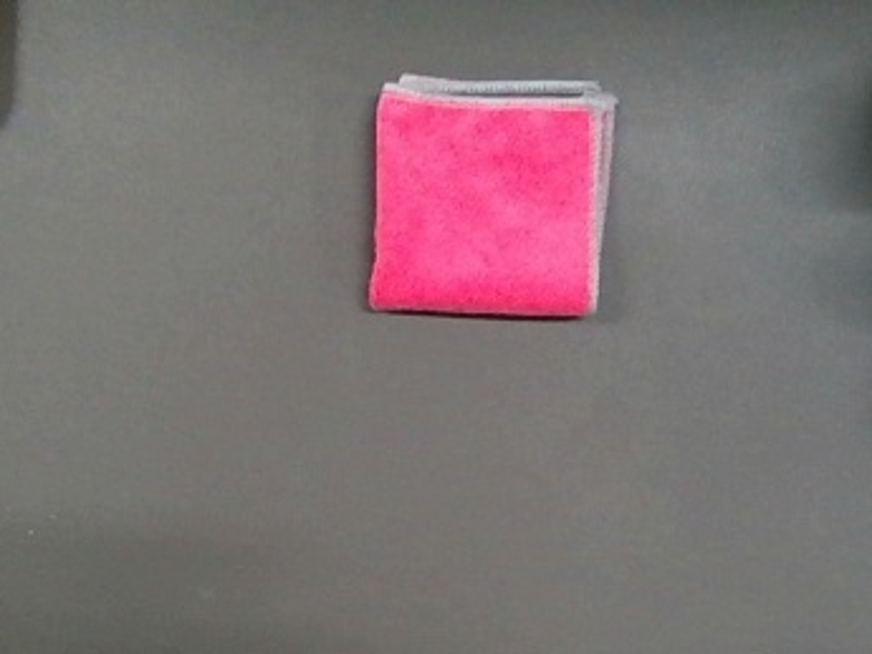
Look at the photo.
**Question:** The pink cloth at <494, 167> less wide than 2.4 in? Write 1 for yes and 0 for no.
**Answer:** 0

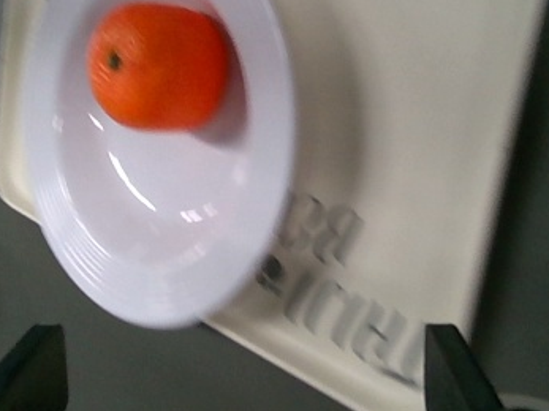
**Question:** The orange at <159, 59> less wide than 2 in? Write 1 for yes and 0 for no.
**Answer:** 0

